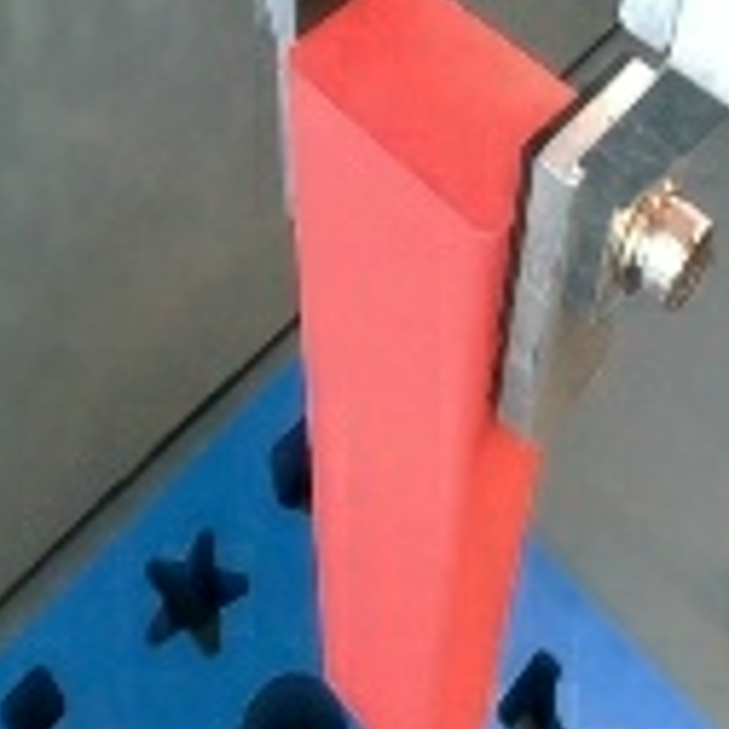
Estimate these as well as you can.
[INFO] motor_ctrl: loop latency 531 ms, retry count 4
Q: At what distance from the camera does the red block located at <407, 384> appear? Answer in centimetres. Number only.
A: 15
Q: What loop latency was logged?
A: The logged loop latency was 531 ms.
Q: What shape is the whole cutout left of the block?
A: It is shaped like a five-pointed star.
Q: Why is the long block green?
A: It's red, not green.
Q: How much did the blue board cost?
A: I can't tell the blue board's price from a photo.
